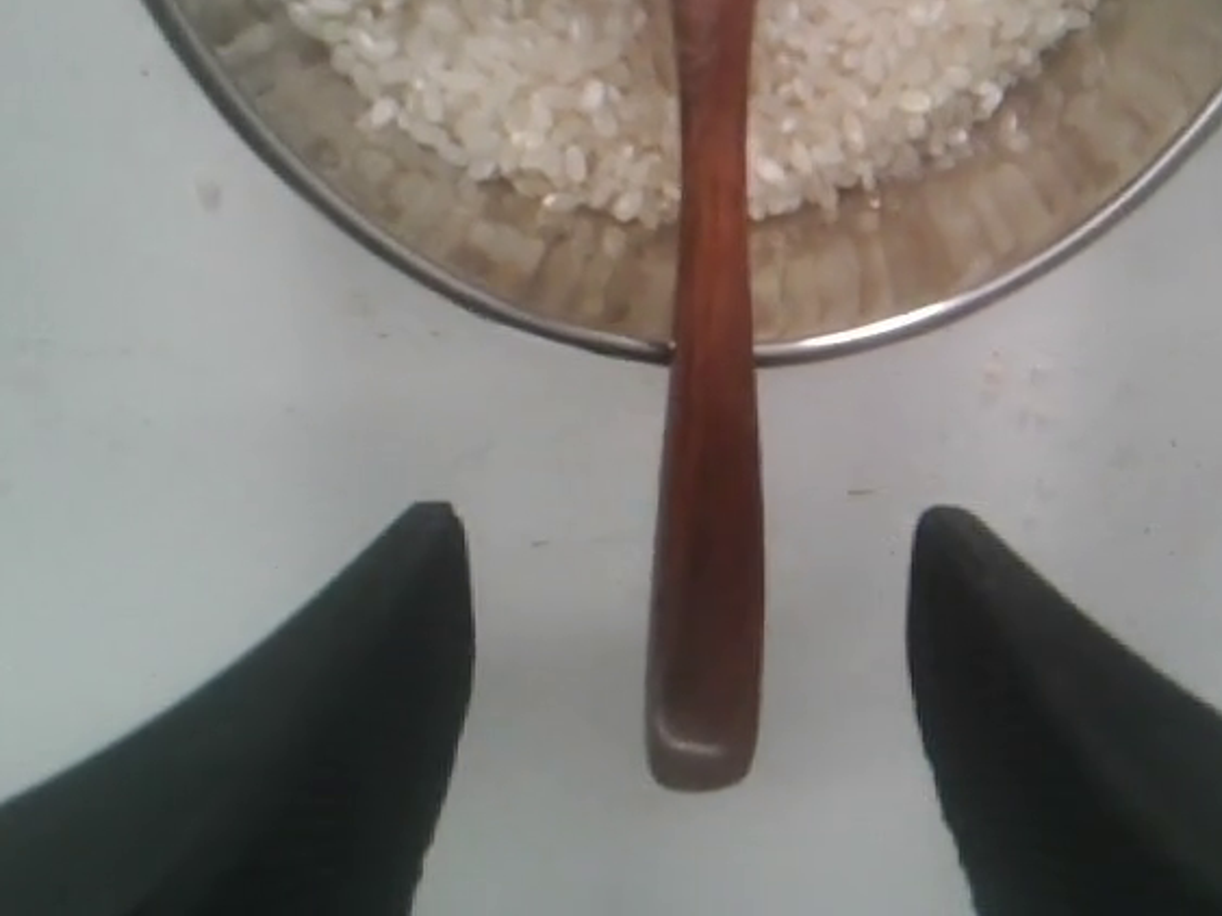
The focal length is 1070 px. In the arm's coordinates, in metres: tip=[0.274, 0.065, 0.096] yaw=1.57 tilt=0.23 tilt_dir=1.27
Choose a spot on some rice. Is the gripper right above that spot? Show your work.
Rice: pixel (480, 51)
Spot straight below the gripper: (573, 304)
Offset right in the picture ~ -0.017 m
Offset up in the picture ~ 0.056 m
Picture right, in the arm's axes = (cos(yaw), sin(yaw)) = (cos(1.57), sin(1.57)) = (0.001, 1.000)
Picture up, in the arm's axes = (-sin(yaw), cos(yaw)) = (-1.000, 0.001)
Move = offset right * picture right + offset up * picture up = -0.017 * (0.001, 1.000) + 0.056 * (-1.000, 0.001) = (-0.056, -0.017) m
New position = tip + move = (0.274, 0.065) + (-0.056, -0.017) = (0.218, 0.048) m
Length of the move = sqrt((-0.056)**2 + (-0.017)**2) = 0.059 m
Lined up (within 0.02 m)? 0.059 >= 0.02, so no
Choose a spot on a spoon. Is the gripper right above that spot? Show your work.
Spoon: pixel (715, 420)
Spot straight below the gripper: (573, 304)
Offset right in the picture ~ 0.008 m
Offset up in the picture ~ 0.016 m (as if seen from straight overhead; perspective puts the point's pixel below the landing spot)
Picture right, in the arm's axes = (cos(yaw), sin(yaw)) = (cos(1.57), sin(1.57)) = (0.001, 1.000)
Picture up, in the arm's axes = (-sin(yaw), cos(yaw)) = (-1.000, 0.001)
Move = offset right * picture right + offset up * picture up = 0.008 * (0.001, 1.000) + 0.016 * (-1.000, 0.001) = (-0.016, 0.008) m
New position = tip + move = (0.274, 0.065) + (-0.016, 0.008) = (0.258, 0.073) m
Length of the move = sqrt((-0.016)**2 + 0.008**2) = 0.018 m
Lined up (within 0.02 m)? 0.018 < 0.02, so yes
